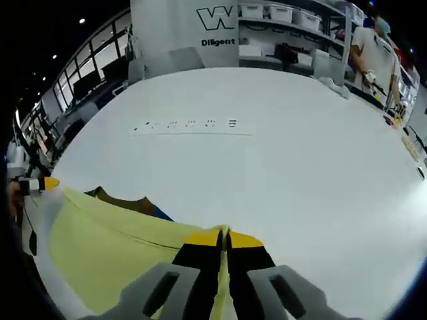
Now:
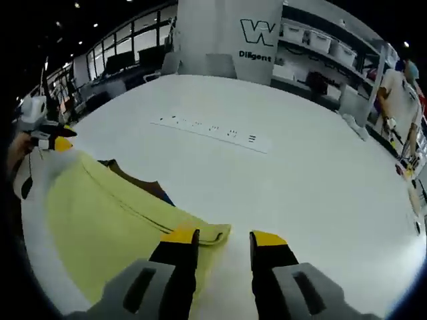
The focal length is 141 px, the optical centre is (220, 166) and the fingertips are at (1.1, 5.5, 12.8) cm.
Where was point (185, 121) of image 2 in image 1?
[159, 124]
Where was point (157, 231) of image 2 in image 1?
[160, 251]
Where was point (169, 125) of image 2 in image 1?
[146, 133]
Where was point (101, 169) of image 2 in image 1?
[90, 201]
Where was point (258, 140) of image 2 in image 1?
[239, 123]
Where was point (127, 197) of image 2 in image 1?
[122, 223]
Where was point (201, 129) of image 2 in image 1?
[177, 127]
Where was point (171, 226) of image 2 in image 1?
[171, 243]
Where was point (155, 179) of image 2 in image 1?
[144, 195]
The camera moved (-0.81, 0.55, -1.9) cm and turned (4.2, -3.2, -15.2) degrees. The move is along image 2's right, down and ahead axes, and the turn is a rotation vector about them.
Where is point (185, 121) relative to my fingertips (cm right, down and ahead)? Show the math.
Same point in image 1: (159, 124)
Lens distortion: small
With the camera's turn undone = (159, 124) rotated by (-4.2, 3.2, 15.2) degrees = (180, 123)
Disparity in x = 180 − 185 = -5 px, too small to triangulate
Depth ≈ 31.7 cm
Right of the camera ≈ -8.5 cm
Down from the camera ≈ -10.7 cm
From the fingertips = (right, down, depth) − fingertips = (-8.5, -10.7, 31.7) − (1.1, 5.5, 12.8) = (-9.6, -16.2, 18.9) cm
Between the fingers? no
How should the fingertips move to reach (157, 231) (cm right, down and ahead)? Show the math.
Same point in image 1: (160, 251)
Lens distortion: too large to triangulate
Depth ≈ 14.0 cm
Right of the camera ≈ -7.3 cm
Down from the camera ≈ 7.6 cm
From the fingertips = (right, down, depth) − fingertips = (-7.3, 7.6, 14.0) − (1.1, 5.5, 12.8) = (-8.4, 2.1, 1.2) cm
Between the fingers? no
